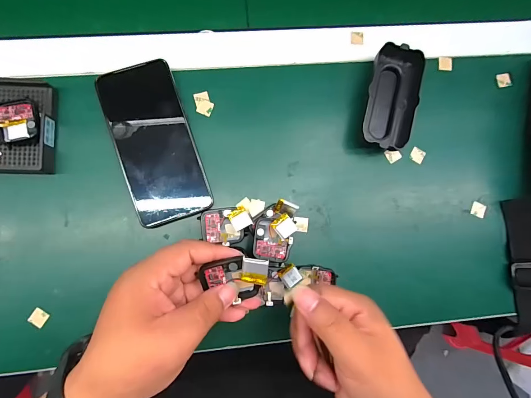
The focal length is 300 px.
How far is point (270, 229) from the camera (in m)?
0.298
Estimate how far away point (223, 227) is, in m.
0.306
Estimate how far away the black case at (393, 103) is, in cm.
33.3
